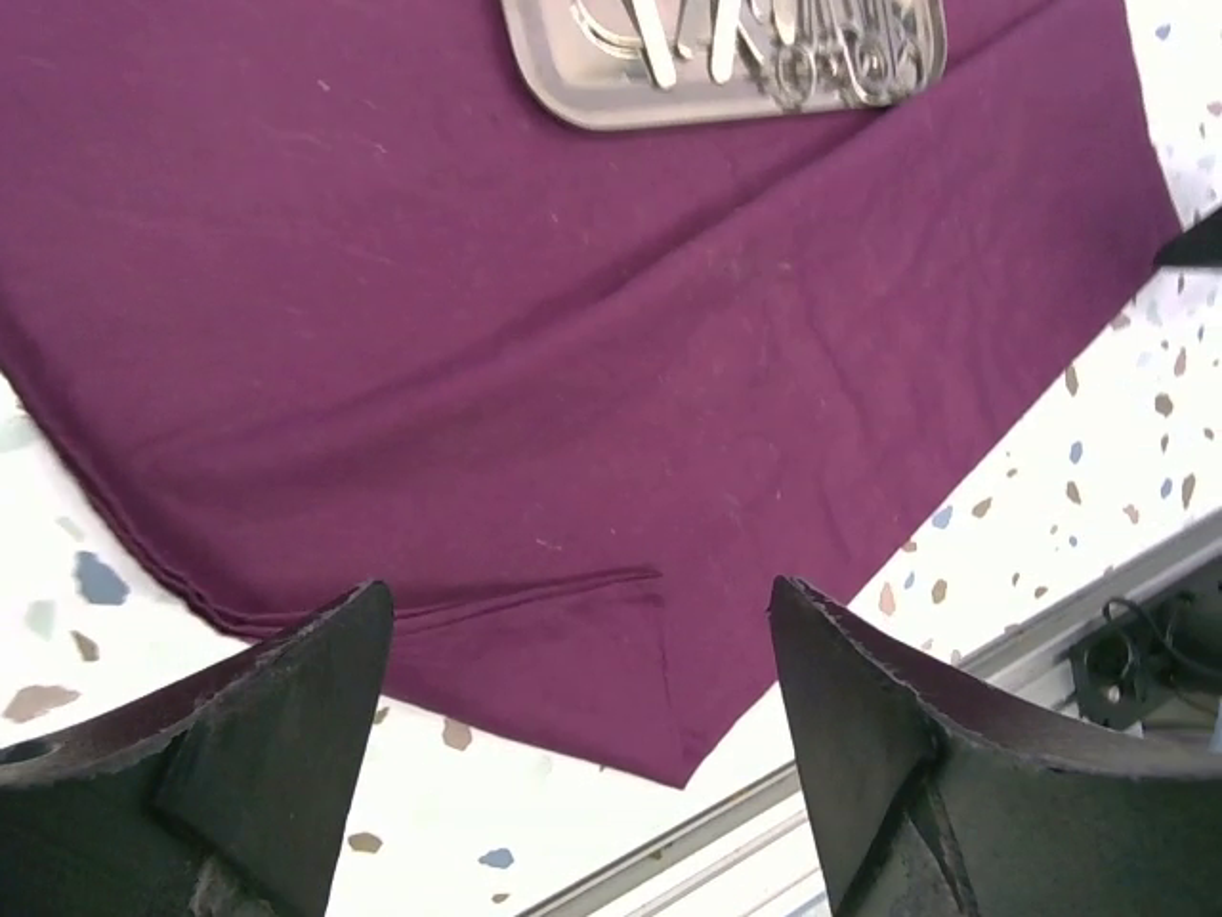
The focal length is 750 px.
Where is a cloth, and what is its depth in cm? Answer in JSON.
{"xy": [350, 319], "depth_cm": 28.7}
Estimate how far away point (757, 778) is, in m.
0.376
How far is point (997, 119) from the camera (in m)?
0.430
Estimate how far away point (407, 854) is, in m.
0.305
